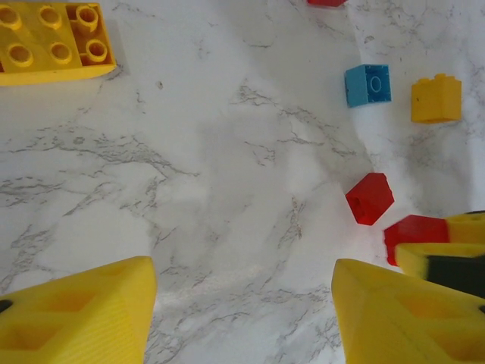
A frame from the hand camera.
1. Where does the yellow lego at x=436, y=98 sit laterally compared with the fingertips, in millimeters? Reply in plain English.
The left-right offset of the yellow lego at x=436, y=98 with respect to the end effector is 183mm right.
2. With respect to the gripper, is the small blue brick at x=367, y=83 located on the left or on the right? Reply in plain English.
In this image, the small blue brick at x=367, y=83 sits on the gripper's right.
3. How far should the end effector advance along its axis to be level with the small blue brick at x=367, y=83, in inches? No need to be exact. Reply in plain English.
Only counting the approach direction, the small blue brick at x=367, y=83 is forward of the fingertip plane by 7in.
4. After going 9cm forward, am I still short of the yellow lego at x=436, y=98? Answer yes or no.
yes
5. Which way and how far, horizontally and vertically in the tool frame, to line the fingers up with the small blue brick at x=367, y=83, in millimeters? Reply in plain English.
The in-plane displacement from the gripper axis to the small blue brick at x=367, y=83 amounts to 100mm right and 23mm up.
